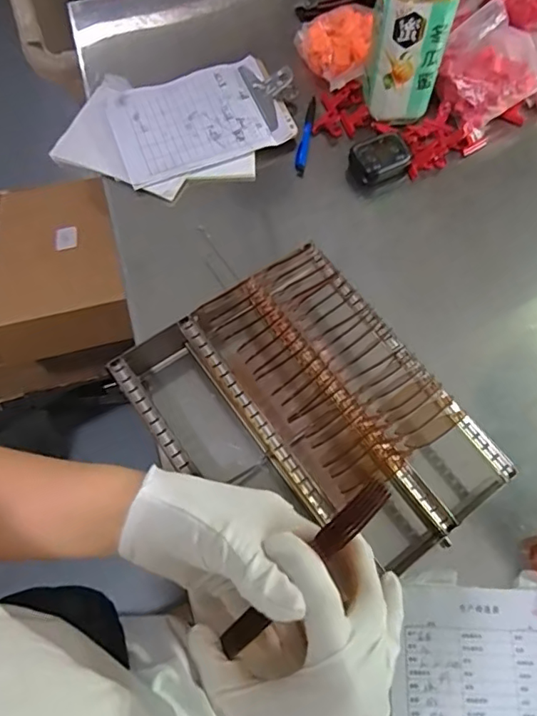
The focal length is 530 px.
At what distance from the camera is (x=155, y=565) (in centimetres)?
33.1

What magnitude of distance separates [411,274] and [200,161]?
29.3cm

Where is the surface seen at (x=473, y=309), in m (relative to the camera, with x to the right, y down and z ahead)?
(0.234, -0.056, 0.588)

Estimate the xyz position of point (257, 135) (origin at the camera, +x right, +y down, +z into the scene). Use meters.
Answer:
(-0.012, -0.281, 0.669)

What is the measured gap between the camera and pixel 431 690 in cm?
43.8

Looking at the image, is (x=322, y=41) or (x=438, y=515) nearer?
(x=438, y=515)

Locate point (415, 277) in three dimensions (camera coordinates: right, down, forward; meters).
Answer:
(0.173, -0.095, 0.609)

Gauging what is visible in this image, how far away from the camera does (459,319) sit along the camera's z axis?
22.93 inches

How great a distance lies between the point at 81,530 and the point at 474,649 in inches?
13.89

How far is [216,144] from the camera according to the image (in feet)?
2.187

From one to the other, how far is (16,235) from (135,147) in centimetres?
41.9

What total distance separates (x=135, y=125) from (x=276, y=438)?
454mm

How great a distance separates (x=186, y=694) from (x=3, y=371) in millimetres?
691

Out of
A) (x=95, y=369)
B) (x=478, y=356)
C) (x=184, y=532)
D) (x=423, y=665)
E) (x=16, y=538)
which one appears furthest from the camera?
(x=95, y=369)

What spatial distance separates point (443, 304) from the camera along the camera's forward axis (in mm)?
591

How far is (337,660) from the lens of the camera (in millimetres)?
268

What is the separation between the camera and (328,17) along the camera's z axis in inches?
27.82

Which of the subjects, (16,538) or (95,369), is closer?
(16,538)

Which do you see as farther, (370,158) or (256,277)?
(370,158)

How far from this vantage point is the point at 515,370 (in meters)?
0.560

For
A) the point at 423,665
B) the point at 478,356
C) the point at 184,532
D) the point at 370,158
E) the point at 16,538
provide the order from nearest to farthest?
1. the point at 184,532
2. the point at 16,538
3. the point at 423,665
4. the point at 478,356
5. the point at 370,158

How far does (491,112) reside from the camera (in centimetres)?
66.8

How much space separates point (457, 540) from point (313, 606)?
266 millimetres
